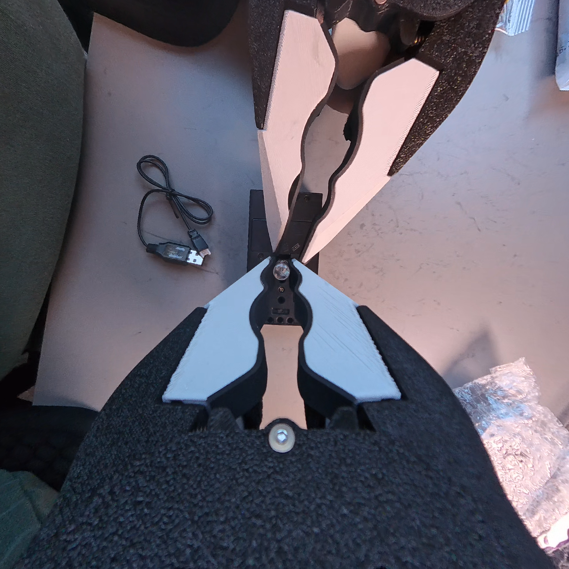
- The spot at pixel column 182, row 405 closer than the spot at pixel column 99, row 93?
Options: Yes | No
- Yes
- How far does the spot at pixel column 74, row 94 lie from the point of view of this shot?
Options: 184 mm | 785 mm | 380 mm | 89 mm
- 184 mm
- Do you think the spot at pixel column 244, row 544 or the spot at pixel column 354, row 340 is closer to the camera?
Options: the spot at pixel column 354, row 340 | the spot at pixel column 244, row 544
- the spot at pixel column 244, row 544
